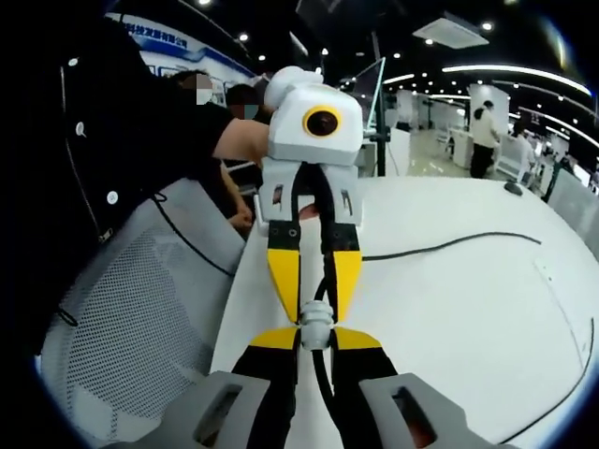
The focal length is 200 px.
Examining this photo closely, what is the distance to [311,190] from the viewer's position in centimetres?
18.8

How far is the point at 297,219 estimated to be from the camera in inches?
5.58

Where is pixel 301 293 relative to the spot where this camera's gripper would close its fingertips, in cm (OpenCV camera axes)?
(-1.0, 1.9, 12.9)

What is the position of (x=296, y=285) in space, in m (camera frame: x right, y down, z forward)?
(-0.006, 0.033, 0.120)

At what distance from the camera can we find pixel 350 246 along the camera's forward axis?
137mm

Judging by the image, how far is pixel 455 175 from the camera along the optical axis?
8.422 feet

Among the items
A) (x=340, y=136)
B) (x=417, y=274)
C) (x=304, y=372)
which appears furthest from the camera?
(x=417, y=274)

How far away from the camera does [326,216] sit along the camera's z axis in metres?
0.156

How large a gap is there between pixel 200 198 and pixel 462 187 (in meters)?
0.722

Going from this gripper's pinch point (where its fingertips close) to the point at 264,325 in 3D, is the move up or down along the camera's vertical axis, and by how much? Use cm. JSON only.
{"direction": "down", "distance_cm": 5.0}

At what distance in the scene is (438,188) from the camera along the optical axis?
1.609ft

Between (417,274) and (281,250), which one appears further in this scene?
(417,274)

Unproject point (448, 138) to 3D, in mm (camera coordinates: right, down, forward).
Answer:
(2977, -1963, 3023)

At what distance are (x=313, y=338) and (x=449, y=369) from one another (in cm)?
17.3

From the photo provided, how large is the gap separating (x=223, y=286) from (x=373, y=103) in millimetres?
587

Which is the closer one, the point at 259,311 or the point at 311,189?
the point at 311,189

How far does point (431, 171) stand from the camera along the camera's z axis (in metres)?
2.719

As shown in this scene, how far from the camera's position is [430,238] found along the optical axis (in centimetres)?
31.3

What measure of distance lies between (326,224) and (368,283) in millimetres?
146

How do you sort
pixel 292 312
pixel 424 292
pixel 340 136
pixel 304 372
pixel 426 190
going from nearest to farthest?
pixel 292 312, pixel 340 136, pixel 304 372, pixel 424 292, pixel 426 190

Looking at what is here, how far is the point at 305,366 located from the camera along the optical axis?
0.170 m

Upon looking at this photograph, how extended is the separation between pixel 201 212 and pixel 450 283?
1.328 ft

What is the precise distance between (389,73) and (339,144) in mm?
6059

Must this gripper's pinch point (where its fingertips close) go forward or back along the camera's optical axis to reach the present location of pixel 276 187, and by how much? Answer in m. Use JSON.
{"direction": "forward", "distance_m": 0.028}

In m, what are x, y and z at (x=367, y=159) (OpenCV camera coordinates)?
(0.691, -0.831, 2.078)

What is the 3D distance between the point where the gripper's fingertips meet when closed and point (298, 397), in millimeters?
98
